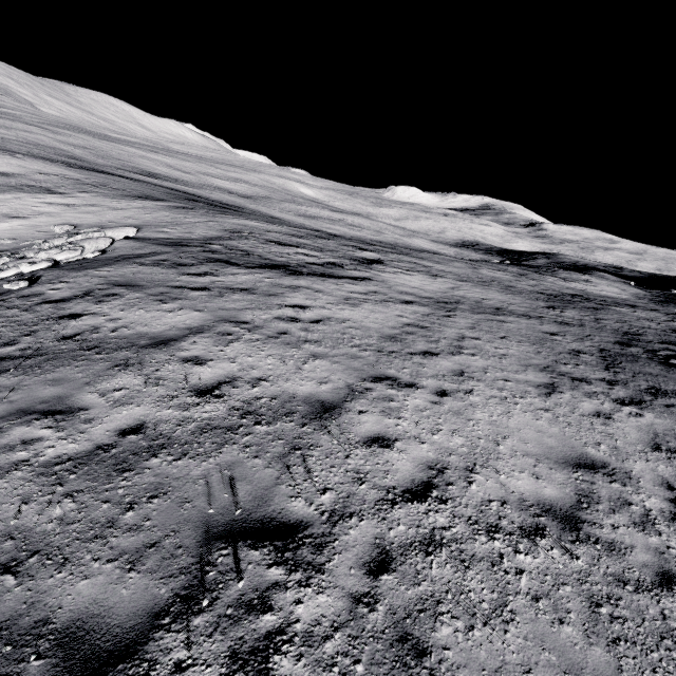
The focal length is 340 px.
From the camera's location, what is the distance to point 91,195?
76.7 ft

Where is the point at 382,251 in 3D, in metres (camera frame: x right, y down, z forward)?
(3.15, -6.03, 23.69)

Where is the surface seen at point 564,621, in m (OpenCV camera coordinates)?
(2.48, 3.11, 3.71)

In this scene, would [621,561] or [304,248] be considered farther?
[304,248]

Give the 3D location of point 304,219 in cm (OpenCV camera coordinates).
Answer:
(-648, -2316, 6588)

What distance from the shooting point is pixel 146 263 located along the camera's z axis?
479 inches

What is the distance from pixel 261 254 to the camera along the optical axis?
15820 millimetres

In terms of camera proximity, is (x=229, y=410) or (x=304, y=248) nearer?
(x=229, y=410)

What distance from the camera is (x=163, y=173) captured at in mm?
68062

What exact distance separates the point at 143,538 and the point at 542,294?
78.5 feet

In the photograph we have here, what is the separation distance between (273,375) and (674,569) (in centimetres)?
676

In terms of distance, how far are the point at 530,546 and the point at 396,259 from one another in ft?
63.8

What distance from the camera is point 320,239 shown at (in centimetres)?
2247

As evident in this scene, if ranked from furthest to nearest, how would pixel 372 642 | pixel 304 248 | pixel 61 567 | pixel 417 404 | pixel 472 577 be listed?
pixel 304 248 > pixel 417 404 > pixel 472 577 > pixel 61 567 > pixel 372 642

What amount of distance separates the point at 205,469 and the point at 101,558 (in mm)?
1421

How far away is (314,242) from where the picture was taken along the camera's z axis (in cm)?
2084

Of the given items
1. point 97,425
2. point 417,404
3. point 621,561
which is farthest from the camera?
point 417,404

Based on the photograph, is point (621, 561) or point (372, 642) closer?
point (372, 642)

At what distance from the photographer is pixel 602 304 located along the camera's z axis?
21.2 meters

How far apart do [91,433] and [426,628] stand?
5186mm

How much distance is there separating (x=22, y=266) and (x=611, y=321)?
24.5 m

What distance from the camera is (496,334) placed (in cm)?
1178

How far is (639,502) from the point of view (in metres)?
5.54
